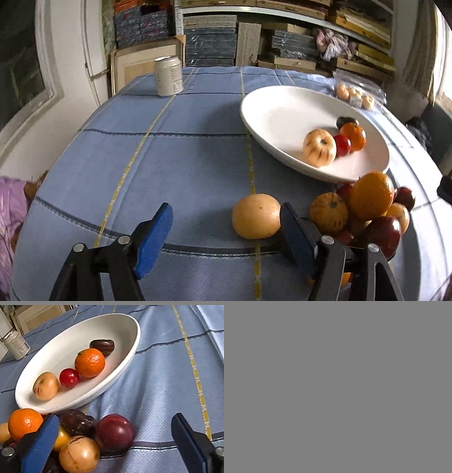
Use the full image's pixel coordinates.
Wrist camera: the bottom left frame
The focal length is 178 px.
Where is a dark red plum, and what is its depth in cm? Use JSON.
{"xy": [114, 432], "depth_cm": 16.1}
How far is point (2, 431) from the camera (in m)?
0.243
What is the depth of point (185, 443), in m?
0.083
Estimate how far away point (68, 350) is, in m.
0.388
